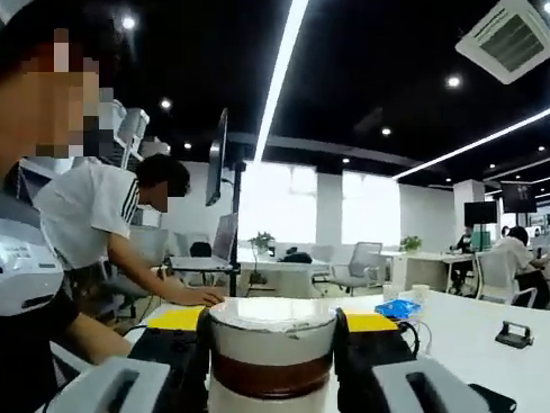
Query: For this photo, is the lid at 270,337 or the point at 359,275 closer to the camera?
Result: The lid at 270,337
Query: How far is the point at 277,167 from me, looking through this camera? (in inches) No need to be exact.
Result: 200 in
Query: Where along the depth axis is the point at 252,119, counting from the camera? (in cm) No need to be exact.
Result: 363 cm
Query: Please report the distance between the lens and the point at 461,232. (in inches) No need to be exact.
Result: 168 in
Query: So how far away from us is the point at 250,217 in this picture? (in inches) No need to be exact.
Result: 186 in
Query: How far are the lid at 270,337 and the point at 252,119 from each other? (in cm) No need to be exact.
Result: 385 cm
